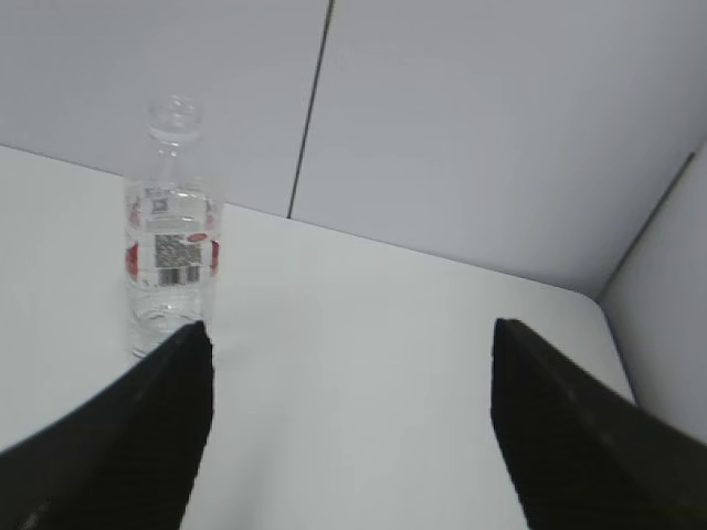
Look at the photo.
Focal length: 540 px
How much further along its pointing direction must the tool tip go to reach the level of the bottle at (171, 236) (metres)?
0.215 metres.

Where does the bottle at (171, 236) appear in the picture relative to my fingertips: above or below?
Above.

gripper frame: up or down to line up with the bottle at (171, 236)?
Down.

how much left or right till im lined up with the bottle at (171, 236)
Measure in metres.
Left: 0.108 metres.

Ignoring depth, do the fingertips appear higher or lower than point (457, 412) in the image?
Higher.

